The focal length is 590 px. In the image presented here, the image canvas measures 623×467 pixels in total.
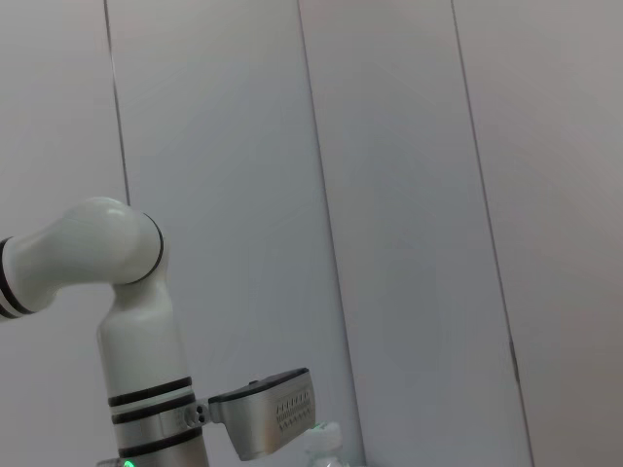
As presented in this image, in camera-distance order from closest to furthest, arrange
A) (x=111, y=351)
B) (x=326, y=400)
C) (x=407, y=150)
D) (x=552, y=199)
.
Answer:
(x=111, y=351) < (x=552, y=199) < (x=407, y=150) < (x=326, y=400)

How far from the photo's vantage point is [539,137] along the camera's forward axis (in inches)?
25.36

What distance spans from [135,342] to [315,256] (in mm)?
669

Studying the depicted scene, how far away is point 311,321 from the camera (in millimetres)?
1040

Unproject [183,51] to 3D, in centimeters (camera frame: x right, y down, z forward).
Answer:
(-22.6, -30.8, 99.5)

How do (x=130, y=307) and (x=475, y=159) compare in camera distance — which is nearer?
(x=130, y=307)

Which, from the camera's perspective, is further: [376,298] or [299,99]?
[299,99]

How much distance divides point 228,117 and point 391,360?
49.2cm

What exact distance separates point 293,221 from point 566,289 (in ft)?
1.738

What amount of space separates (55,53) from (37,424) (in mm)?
539

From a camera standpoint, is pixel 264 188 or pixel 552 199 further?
pixel 264 188

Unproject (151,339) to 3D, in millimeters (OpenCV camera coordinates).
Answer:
(-116, 73, 411)

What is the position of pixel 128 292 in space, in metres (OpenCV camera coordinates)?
(-0.136, 0.041, 0.424)

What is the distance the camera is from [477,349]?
2.469 ft

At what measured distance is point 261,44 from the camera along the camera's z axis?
1069mm

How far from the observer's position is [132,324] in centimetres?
41.0

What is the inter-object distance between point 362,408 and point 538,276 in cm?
48.0

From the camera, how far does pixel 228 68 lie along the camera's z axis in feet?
3.382

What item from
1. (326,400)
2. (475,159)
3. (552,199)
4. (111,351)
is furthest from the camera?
(326,400)

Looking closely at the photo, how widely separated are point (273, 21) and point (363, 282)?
0.508 metres

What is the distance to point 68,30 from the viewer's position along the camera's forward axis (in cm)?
90.8

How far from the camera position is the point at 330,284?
1070 millimetres

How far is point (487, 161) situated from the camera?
2.348ft
